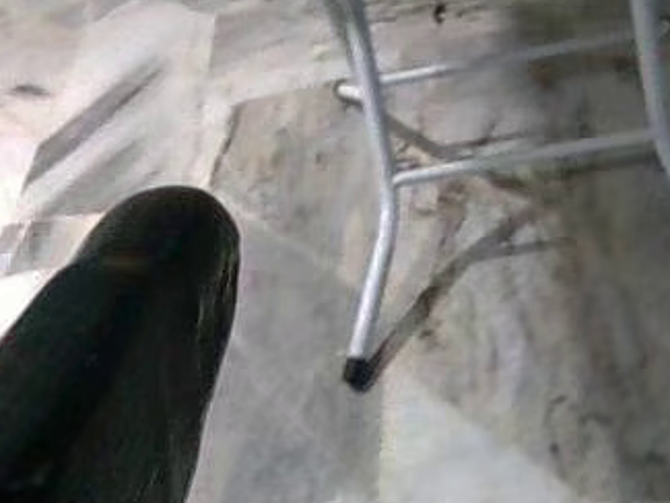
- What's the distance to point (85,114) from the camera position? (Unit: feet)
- 5 ft.
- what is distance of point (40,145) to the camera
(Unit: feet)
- 5 ft.
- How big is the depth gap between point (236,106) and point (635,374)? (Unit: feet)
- 2 ft.
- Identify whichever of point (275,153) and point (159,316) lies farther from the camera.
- Point (275,153).
